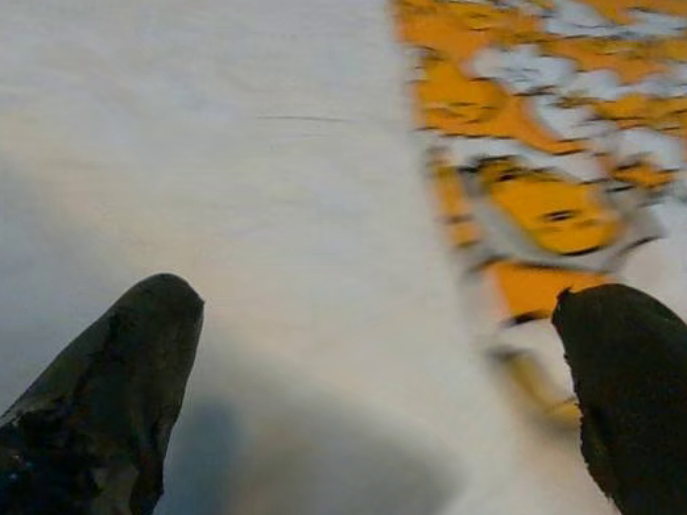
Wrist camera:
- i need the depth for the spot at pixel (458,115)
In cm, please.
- around 56.4 centimetres
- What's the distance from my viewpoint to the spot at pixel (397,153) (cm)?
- around 50.4 centimetres
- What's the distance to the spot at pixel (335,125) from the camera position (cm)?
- around 53.8 centimetres
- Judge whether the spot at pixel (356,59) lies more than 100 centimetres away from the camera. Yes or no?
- no
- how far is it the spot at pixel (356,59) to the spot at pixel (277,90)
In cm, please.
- around 14.4 centimetres
